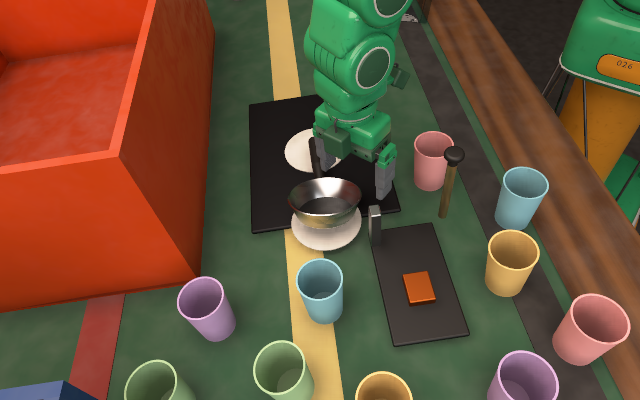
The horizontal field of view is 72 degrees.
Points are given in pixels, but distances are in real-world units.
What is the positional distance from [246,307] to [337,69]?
350 millimetres

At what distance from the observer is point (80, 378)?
58.5 cm

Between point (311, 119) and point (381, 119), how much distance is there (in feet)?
0.978

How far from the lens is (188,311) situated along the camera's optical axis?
0.577 meters

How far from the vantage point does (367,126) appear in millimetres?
566

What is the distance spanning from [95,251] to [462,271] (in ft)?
1.628

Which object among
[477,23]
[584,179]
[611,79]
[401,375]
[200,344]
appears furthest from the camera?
[477,23]

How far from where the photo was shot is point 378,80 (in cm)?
50.6

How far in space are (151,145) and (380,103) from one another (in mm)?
478

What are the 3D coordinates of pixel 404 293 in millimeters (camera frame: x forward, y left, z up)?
(607, -116, -128)

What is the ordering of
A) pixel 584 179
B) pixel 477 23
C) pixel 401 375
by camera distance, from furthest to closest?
pixel 477 23
pixel 584 179
pixel 401 375

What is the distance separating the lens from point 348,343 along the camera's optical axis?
1.908 feet

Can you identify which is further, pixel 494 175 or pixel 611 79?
pixel 611 79

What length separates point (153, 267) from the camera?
61.4 centimetres

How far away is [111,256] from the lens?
1.912ft

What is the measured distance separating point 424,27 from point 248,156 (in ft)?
1.749

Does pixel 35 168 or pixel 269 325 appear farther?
pixel 269 325

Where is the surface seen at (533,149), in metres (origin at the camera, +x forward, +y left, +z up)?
(0.780, -0.376, 0.089)

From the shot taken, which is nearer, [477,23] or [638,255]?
[638,255]

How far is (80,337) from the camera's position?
622mm

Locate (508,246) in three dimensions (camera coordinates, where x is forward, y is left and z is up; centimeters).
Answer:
(59.1, -25.1, -6.2)

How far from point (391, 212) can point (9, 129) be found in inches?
31.67

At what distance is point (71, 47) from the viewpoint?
1.074 m
